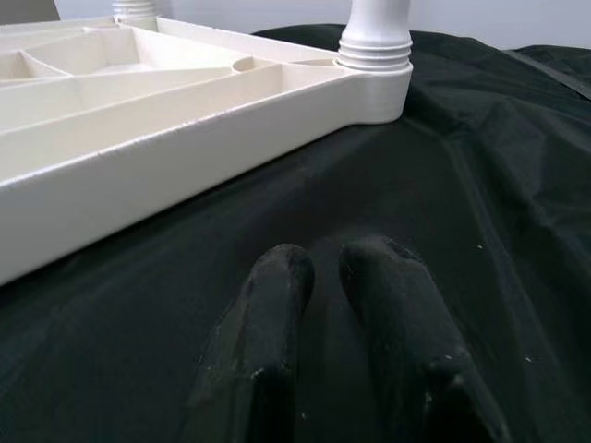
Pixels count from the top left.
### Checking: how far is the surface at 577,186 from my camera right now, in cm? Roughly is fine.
That's 16 cm.

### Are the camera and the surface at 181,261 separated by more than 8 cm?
Yes.

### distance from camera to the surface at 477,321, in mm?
About 107 mm.

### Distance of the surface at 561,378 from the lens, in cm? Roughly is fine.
I'd say 9 cm.

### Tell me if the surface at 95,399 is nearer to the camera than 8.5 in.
Yes.

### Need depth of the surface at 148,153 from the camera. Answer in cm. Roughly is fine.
Roughly 14 cm.

